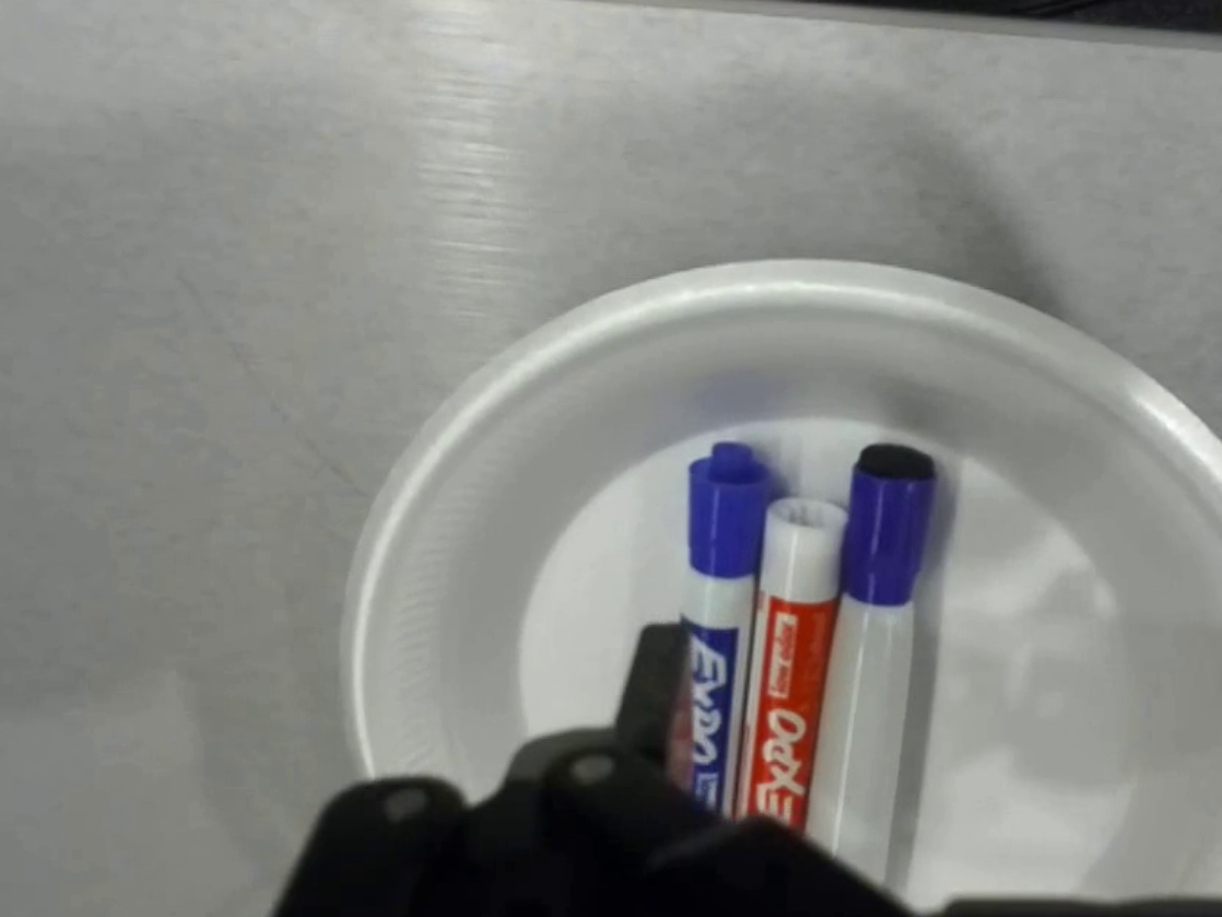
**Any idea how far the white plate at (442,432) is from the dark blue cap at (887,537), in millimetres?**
97 mm

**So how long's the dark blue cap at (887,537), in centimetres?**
3.4 cm

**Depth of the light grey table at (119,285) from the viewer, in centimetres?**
25.5 cm

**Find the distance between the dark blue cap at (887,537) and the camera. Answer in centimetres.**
22.6 cm

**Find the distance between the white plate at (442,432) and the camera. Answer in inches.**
9.0 in

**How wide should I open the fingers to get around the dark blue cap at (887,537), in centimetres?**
1.6 cm

